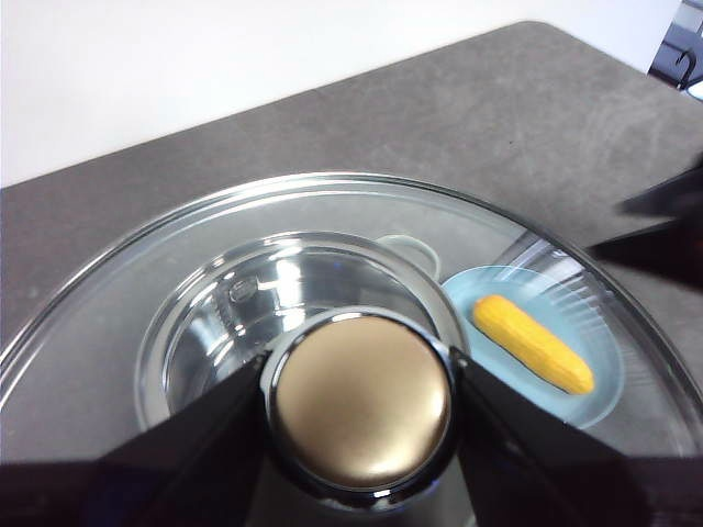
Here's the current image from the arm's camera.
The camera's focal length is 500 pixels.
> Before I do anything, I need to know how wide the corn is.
about 4.4 cm
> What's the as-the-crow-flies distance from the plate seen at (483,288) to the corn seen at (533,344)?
about 9.5 cm
